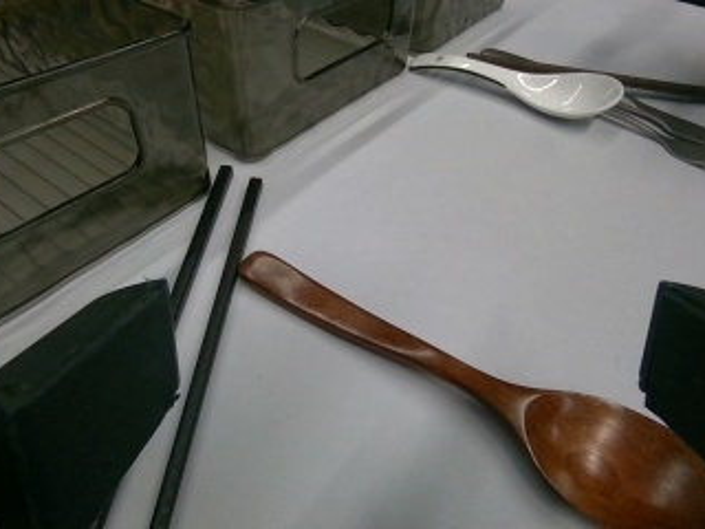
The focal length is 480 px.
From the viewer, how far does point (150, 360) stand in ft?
0.254

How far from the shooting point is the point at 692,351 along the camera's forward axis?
0.075 metres

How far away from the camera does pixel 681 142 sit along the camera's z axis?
281 millimetres

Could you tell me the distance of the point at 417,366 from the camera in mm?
166

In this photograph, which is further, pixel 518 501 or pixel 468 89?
pixel 468 89

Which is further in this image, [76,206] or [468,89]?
[468,89]

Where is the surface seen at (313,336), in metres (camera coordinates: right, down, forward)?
(-0.014, 0.027, 0.178)

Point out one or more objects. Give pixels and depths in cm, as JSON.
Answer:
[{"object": "wooden spoon", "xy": [516, 402], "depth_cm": 15.2}]

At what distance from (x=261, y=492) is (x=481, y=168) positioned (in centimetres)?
19.1

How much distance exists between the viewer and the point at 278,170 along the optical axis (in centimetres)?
24.1

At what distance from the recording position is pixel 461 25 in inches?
14.29

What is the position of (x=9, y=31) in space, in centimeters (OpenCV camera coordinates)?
(-19.2, -13.0, 26.9)

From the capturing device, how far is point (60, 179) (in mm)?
218

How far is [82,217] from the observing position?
177 millimetres

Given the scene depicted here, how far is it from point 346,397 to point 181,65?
0.136m

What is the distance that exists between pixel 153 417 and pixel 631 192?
25.8 centimetres

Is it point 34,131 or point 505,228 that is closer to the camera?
point 34,131

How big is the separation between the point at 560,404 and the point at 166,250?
16.2 centimetres
